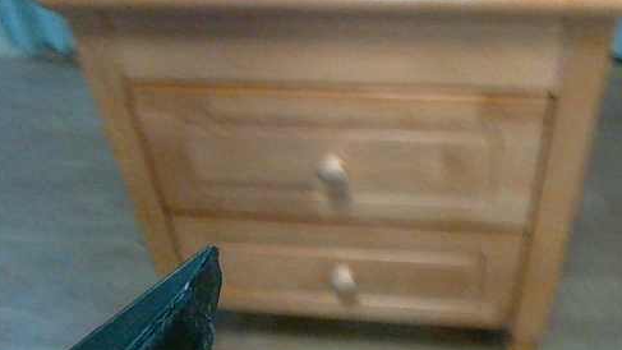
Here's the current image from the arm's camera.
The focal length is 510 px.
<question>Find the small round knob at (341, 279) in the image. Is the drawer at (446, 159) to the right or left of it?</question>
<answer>right</answer>
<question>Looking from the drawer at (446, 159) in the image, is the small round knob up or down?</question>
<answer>down</answer>
